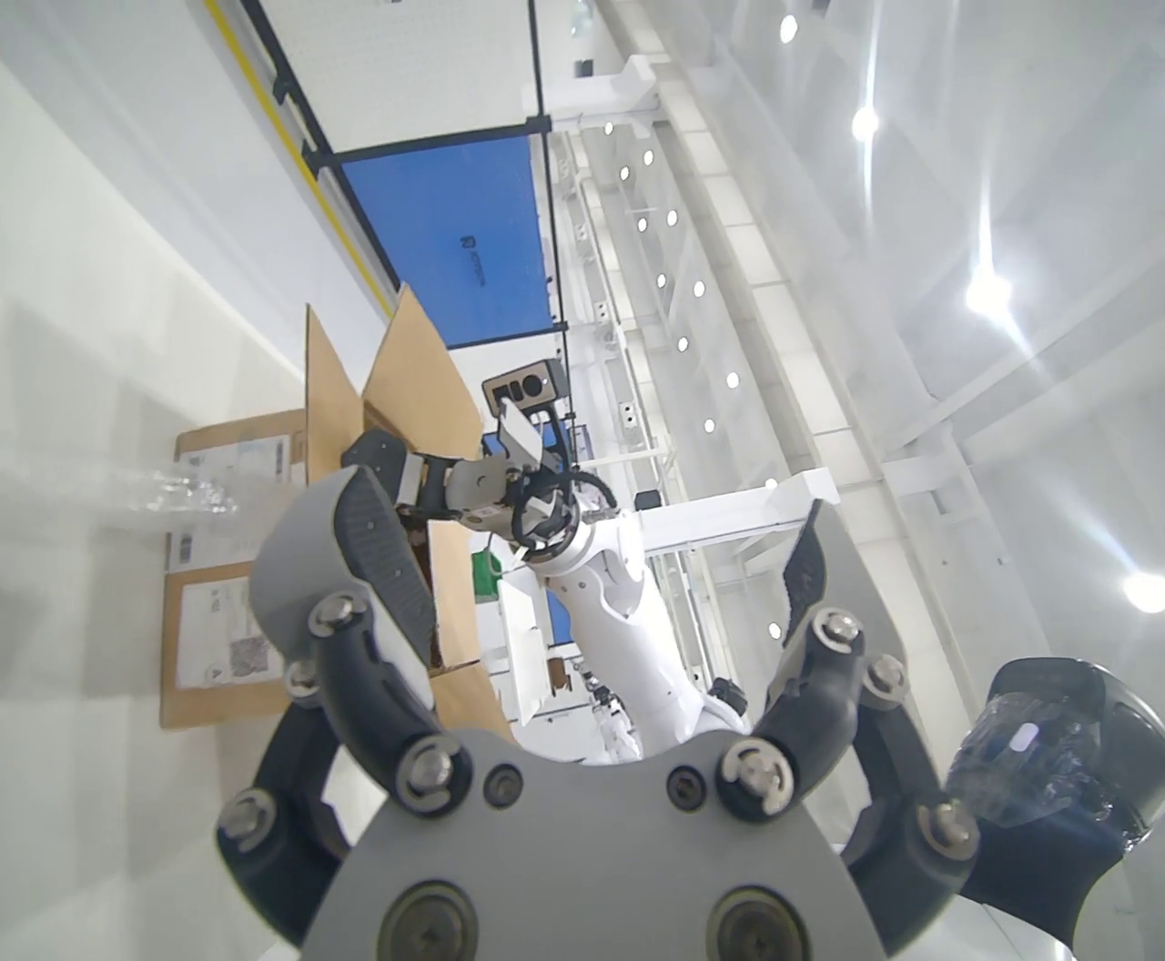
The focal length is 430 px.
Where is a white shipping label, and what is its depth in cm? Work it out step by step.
Location: (224, 649)
Edge pixels: (219, 581), (230, 685)
Apparent span = sqrt((230 - 219)^2 + (685 - 581)^2) = 105 px
True span ≈ 7.8 cm
Distance from the camera = focal length * true span / apparent span = 430 * 7.8 / 105 = 31.9 cm
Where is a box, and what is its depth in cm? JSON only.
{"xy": [414, 395], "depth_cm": 44.3}
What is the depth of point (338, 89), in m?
1.78
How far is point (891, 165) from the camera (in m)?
3.74
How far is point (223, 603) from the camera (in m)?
0.32
